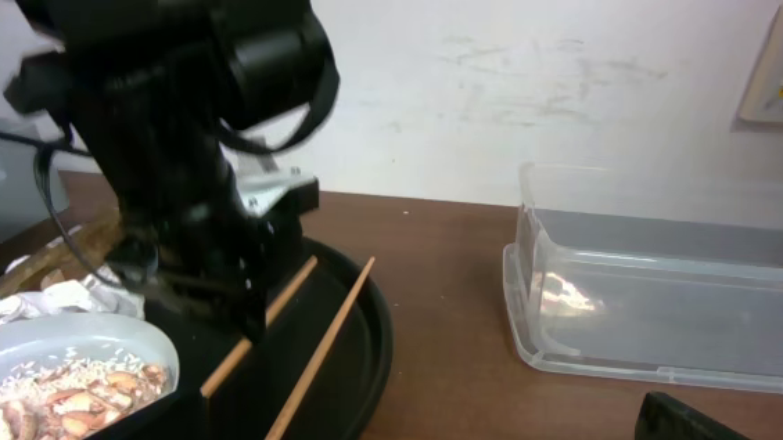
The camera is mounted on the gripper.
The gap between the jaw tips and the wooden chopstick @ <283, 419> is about 8.5 inches.
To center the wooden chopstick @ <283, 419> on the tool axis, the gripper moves 3.4 inches to the left and 5.6 inches down.
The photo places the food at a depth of 11.1 inches.
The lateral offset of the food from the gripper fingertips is 9.2 inches to the left.
